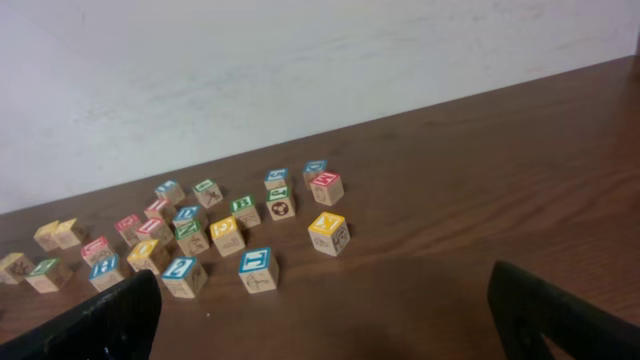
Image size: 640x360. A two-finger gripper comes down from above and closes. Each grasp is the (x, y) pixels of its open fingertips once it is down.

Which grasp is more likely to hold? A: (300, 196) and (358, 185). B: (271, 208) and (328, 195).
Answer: A

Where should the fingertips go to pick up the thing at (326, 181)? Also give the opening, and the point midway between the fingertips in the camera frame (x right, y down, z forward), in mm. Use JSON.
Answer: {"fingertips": [[315, 212], [345, 178]], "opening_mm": 76, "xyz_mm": [19, 20, 423]}

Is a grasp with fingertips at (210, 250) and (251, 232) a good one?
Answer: Yes

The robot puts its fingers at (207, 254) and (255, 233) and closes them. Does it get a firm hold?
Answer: Yes

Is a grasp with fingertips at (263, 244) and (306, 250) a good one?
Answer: No

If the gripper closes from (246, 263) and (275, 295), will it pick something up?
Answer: Yes

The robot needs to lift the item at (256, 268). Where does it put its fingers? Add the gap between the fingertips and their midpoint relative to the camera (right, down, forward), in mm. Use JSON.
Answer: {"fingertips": [[225, 288], [299, 278]], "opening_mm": 78, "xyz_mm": [-55, 104, 321]}

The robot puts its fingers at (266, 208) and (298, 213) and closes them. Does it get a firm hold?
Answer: Yes

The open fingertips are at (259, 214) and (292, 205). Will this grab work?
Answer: No

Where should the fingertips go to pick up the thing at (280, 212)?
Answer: [[272, 224], [298, 194]]

